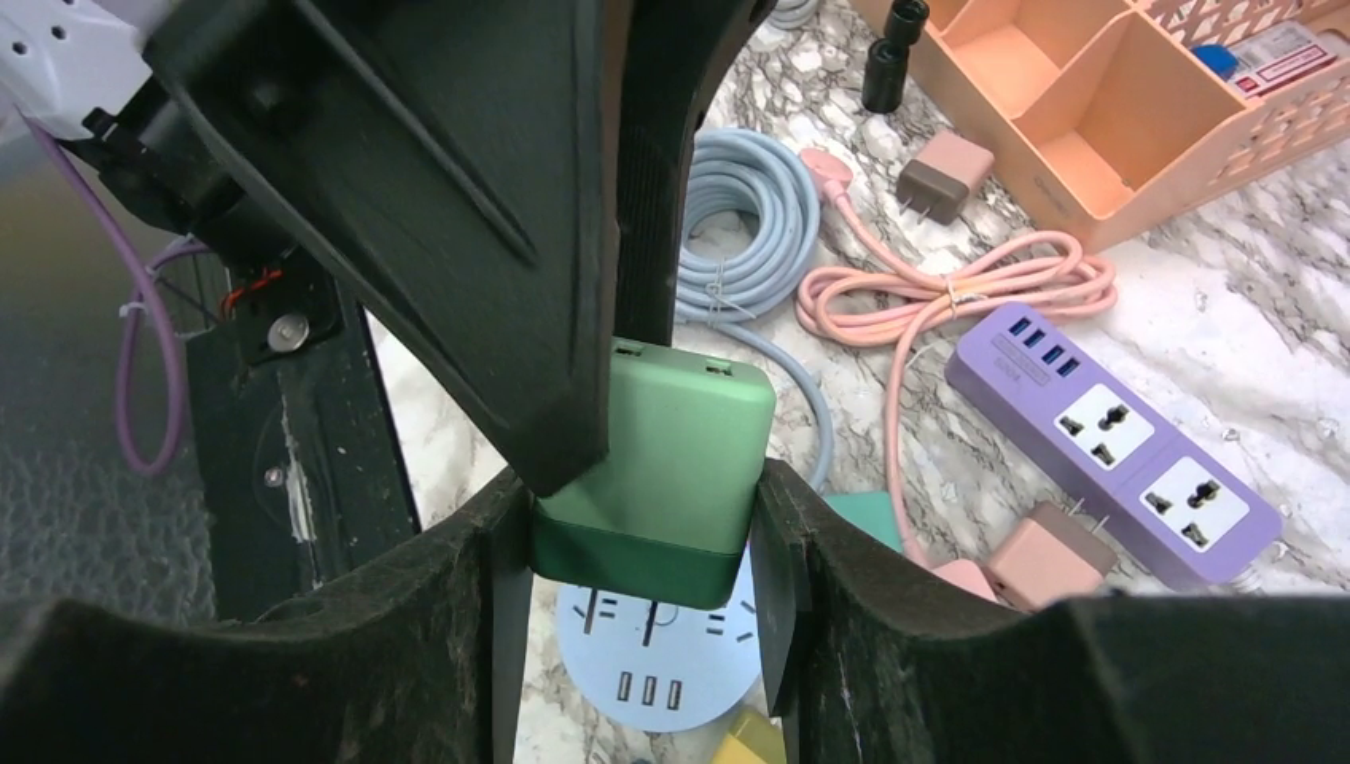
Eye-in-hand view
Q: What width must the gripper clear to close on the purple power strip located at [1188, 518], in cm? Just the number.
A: 5.7
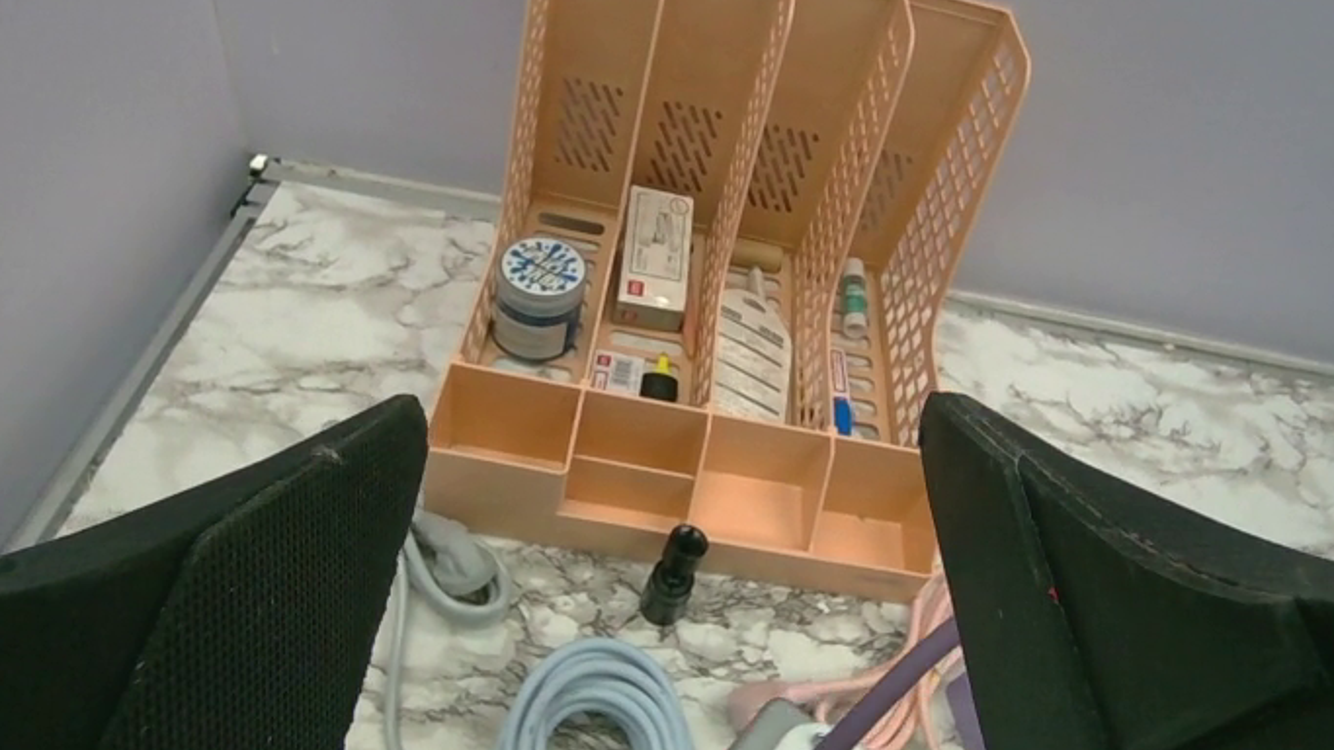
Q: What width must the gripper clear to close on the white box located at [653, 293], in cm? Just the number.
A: 5.3
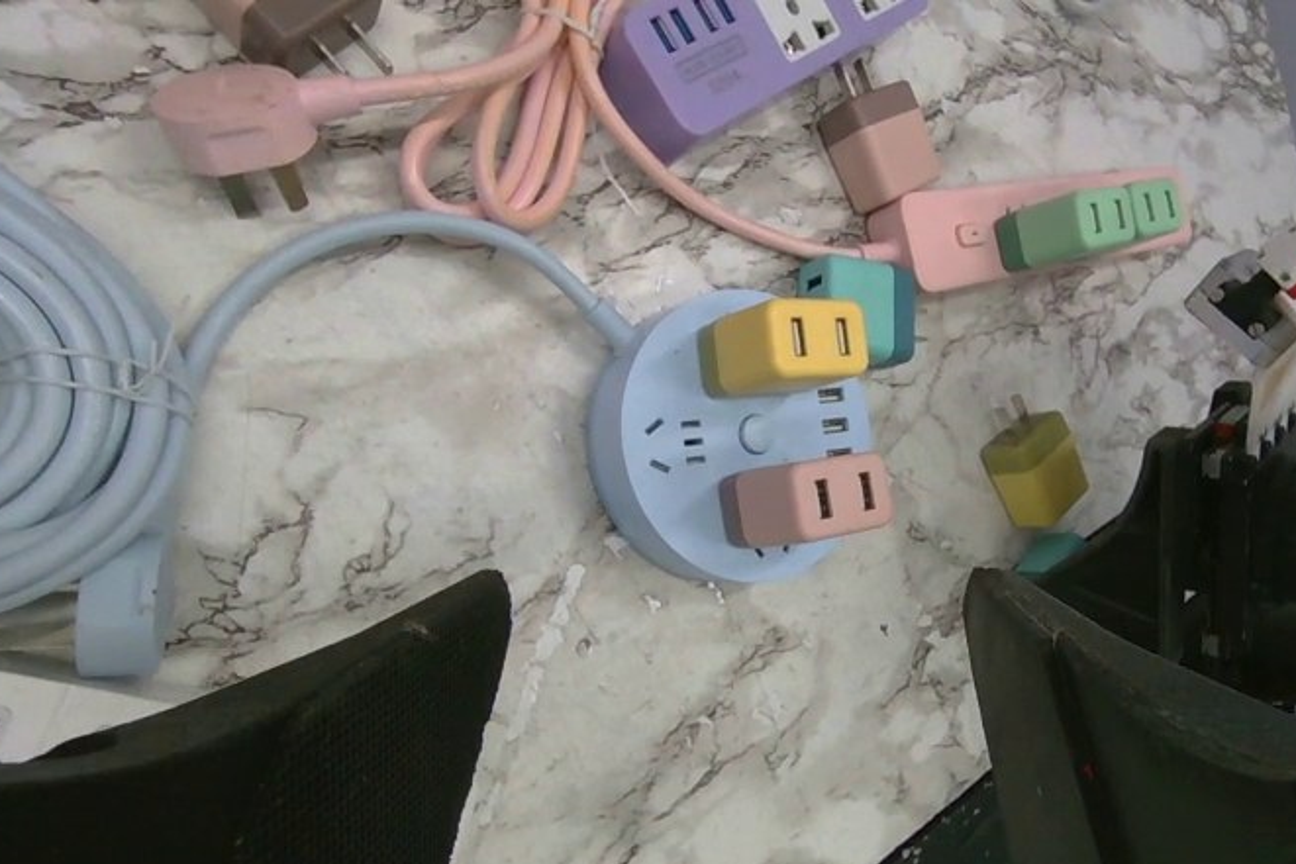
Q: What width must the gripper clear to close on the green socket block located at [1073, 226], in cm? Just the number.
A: 2.7
